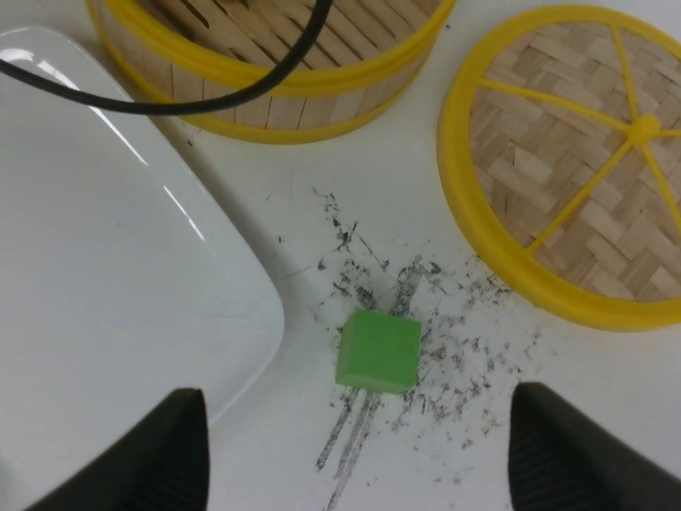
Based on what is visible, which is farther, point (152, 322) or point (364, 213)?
point (364, 213)

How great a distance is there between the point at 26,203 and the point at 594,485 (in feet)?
1.105

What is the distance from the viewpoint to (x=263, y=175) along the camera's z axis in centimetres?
38.5

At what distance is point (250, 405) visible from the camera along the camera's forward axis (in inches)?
13.30

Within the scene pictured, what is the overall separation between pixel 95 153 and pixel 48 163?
0.083 feet

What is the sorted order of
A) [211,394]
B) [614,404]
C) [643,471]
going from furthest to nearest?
[614,404], [211,394], [643,471]

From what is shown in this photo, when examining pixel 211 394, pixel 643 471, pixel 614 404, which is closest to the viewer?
pixel 643 471

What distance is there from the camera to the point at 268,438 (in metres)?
0.334

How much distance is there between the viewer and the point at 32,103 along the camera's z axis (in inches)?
14.41

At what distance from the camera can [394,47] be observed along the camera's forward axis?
0.353m

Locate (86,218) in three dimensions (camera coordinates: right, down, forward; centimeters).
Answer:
(-13.8, -2.0, 35.0)

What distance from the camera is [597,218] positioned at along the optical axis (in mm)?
386

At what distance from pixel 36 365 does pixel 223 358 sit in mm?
92

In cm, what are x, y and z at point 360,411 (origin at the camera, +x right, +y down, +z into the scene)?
(1.1, 8.5, 34.8)

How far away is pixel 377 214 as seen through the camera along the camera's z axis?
390 millimetres

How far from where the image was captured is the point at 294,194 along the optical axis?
0.384 m

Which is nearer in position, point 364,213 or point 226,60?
point 226,60

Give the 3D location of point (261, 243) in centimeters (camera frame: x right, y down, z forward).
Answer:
(-4.6, -0.7, 36.9)

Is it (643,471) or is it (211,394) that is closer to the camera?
(643,471)

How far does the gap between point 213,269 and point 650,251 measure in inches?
10.14

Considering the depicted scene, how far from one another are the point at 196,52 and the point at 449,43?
7.50 inches

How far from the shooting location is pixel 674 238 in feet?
1.289

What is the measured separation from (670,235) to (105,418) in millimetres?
337
